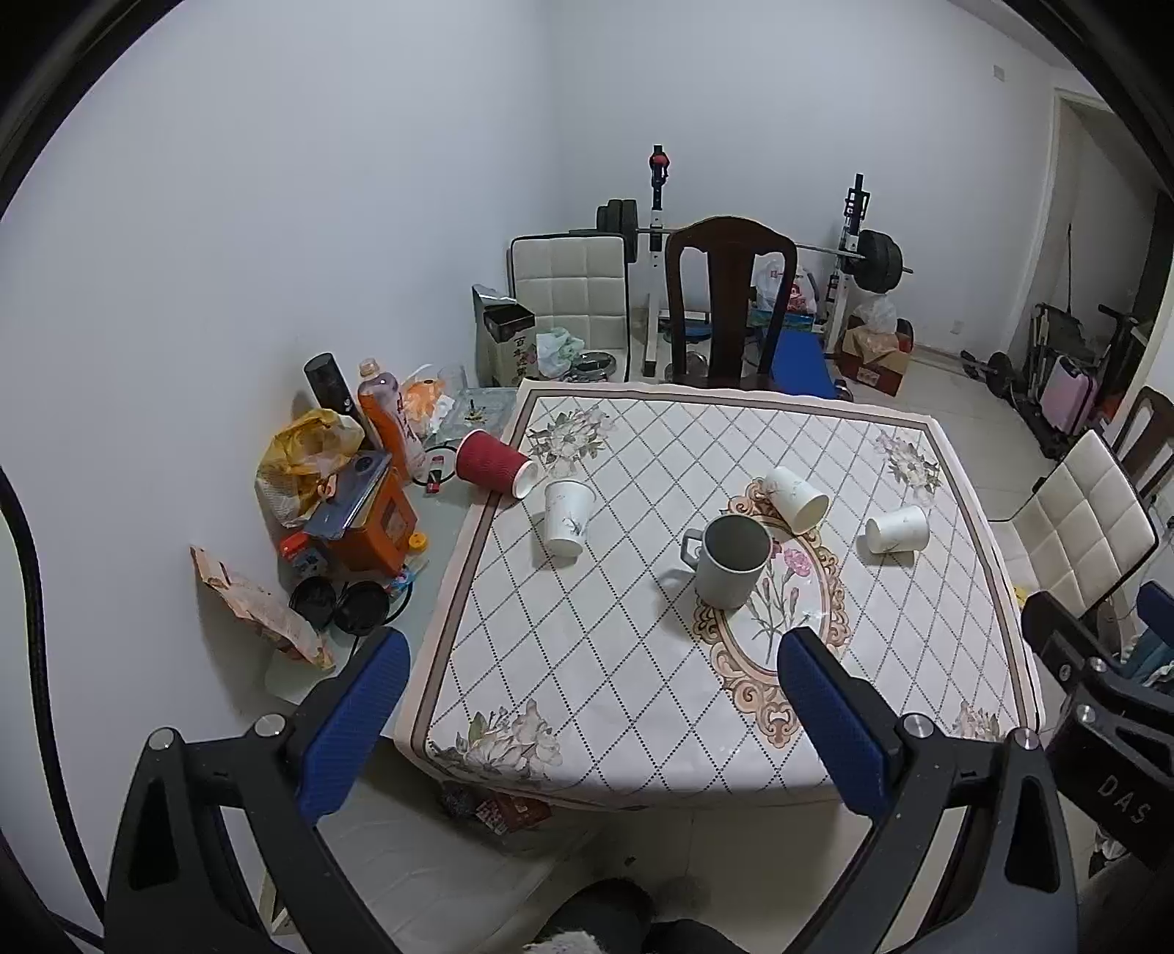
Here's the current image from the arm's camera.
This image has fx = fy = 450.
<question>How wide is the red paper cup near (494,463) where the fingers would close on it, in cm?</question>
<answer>approx. 7.8 centimetres</answer>
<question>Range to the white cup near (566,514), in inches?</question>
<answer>approx. 23.6 inches</answer>
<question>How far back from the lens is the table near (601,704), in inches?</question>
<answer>approx. 18.9 inches</answer>
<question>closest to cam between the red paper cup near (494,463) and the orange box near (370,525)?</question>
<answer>the orange box</answer>
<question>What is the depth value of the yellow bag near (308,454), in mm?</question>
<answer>approx. 561 millimetres</answer>
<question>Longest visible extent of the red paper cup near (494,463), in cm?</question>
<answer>approx. 13.1 centimetres</answer>
